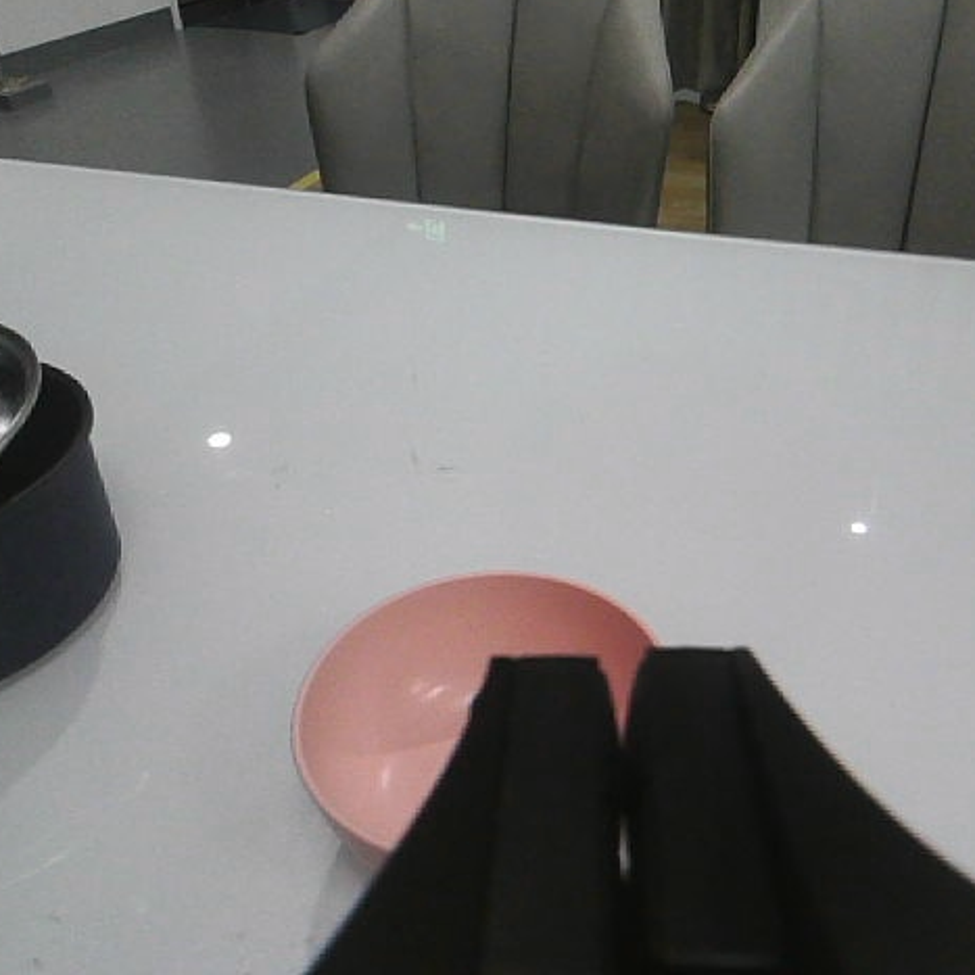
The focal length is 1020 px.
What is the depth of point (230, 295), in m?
0.803
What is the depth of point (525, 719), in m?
0.099
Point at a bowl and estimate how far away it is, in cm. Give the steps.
Location: (387, 694)
Edge pixels: (301, 773), (611, 600)
Apparent span = √((611 - 301)² + (773 - 600)²) = 355 px
Real span ≈ 13.0 cm
Depth = focal length × real span / apparent span = 1020 × 13.0 / 355 = 37.4 cm
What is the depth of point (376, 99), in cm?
123.3
